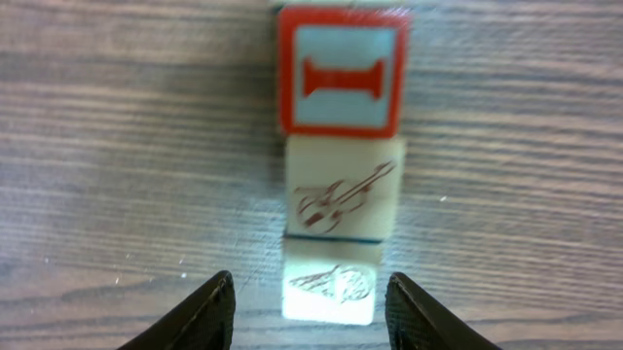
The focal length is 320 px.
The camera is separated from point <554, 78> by 10 cm.
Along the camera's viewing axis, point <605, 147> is 10 cm out.
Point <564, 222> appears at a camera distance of 11 cm.
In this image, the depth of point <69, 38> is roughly 11 cm.
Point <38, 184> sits 13 cm from the camera.
